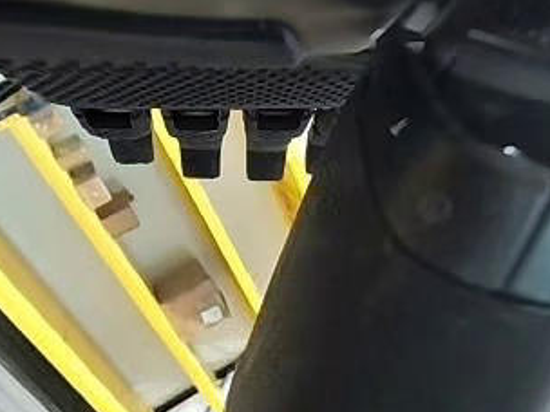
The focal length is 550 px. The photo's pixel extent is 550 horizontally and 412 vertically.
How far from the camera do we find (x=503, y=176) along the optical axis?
63 millimetres

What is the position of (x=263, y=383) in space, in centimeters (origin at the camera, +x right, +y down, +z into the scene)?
(-0.2, 2.8, 8.6)

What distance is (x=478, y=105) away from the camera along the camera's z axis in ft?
0.203

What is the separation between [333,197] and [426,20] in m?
0.025

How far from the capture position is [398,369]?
7.4cm

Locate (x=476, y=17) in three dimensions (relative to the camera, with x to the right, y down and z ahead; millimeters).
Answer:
(21, -19, 58)

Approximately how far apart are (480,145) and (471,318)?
0.072 ft

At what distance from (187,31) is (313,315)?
0.041 metres

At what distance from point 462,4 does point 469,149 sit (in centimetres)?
1.5

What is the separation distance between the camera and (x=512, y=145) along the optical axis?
0.206ft

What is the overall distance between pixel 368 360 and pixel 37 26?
0.057m

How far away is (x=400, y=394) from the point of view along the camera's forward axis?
75 millimetres

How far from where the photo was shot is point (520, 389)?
2.83 inches

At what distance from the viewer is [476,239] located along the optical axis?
0.066m

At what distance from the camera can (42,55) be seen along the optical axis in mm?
63

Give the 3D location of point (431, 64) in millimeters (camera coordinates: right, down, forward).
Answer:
(17, -15, 62)

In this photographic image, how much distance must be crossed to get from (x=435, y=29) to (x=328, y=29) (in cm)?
1.2

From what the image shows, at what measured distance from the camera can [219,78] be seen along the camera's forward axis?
77 millimetres
